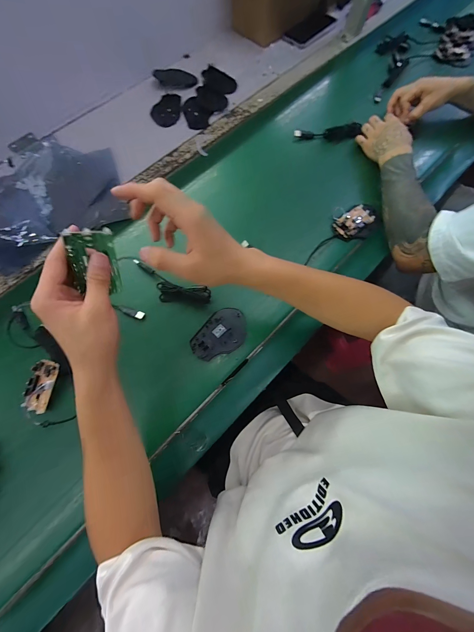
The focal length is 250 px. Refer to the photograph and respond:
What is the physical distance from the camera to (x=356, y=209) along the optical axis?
549 millimetres

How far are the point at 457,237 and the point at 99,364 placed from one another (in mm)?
541

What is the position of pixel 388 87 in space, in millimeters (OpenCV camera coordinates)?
(412, -622, 694)

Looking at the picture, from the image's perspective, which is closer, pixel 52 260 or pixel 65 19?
pixel 52 260

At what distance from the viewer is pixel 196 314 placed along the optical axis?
0.485 meters

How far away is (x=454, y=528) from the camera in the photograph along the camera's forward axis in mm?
175

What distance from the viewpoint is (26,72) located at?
2.163ft

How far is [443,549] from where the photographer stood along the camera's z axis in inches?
6.62

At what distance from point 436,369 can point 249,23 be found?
1000 mm

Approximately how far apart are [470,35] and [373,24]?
0.967 feet

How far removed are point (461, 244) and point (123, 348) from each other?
586mm

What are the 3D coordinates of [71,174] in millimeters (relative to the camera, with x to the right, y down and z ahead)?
(-369, -317, 571)

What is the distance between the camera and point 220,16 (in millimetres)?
723

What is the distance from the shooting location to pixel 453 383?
0.238m

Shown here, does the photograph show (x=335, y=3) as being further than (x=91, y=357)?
Yes

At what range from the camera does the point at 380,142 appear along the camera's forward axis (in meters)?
0.558

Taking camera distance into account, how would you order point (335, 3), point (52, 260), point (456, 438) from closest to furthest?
1. point (456, 438)
2. point (52, 260)
3. point (335, 3)

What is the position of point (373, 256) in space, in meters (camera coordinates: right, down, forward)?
(0.274, -0.119, 0.513)

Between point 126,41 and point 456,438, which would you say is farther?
point 126,41

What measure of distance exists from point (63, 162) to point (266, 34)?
68.7cm

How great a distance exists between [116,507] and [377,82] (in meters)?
1.110

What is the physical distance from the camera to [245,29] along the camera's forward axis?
73.0cm

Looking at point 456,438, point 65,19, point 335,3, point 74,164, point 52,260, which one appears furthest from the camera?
point 335,3
